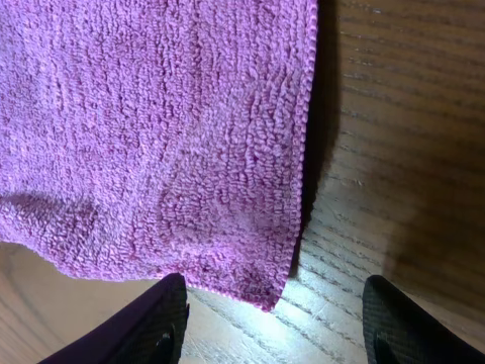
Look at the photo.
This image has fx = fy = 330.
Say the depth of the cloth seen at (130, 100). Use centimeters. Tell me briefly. Estimated at 12.6 centimeters.
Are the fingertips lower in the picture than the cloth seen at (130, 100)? Yes.
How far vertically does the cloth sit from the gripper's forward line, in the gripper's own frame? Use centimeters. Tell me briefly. Approximately 4.7 centimeters up.
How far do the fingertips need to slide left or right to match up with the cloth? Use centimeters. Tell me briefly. Estimate: 5.5 centimeters left.
